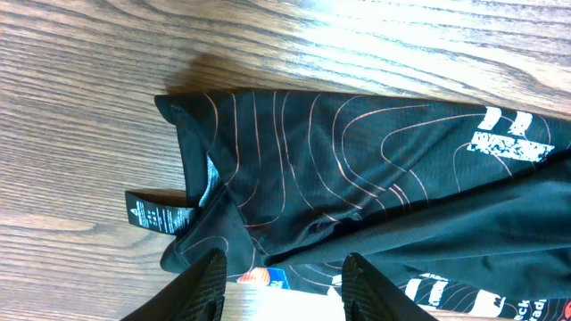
In the gripper's forward direction, the gap from the tips to the black garment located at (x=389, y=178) measures 0.080 metres.
Distance from the claw tips to the black tag is estimated at 0.131 metres.
In this image, the black garment sits on the gripper's right.
